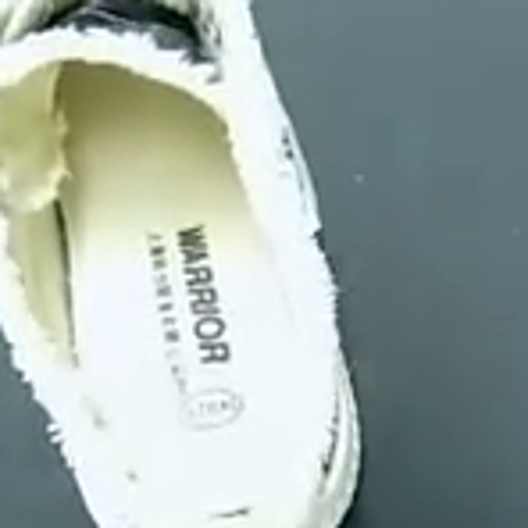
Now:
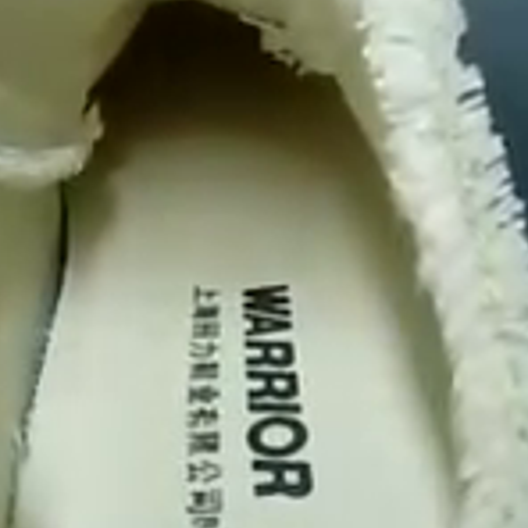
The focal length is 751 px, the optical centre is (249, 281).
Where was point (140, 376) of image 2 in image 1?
[127, 297]
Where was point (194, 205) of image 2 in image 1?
[140, 176]
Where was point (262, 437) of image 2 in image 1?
[201, 329]
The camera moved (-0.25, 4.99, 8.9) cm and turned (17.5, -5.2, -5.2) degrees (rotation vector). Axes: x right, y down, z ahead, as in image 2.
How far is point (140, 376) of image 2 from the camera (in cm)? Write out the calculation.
Same point in image 1: (127, 297)
Lens distortion: small
Without the rotation = (127, 297) rotated by (-17.5, 5.2, 5.2) degrees = (180, 525)
Parallax in y = 525 - 376 = 149 px
Pixels from centre = 525 - 281 = 244 px
Depth = (focal length · move down - pixels from centre · move ahead) / parallax = (751 · 4.99 - 244 · 8.9) / 149 = (3747.49 - 2171.6) / 149 = 1575.89 / 149 = 10.6 cm
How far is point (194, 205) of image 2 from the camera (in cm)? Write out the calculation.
Same point in image 1: (140, 176)
Lens distortion: small
Without the rotation = (140, 176) rotated by (-17.5, 5.2, 5.2) degrees = (209, 401)
Parallax in y = 401 - 205 = 196 px
Pixels from centre = 401 - 281 = 120 px
Depth = (focal length · move down - pixels from centre · move ahead) / parallax = (751 · 4.99 - 120 · 8.9) / 196 = (3747.49 - 1068) / 196 = 2679.49 / 196 = 13.7 cm
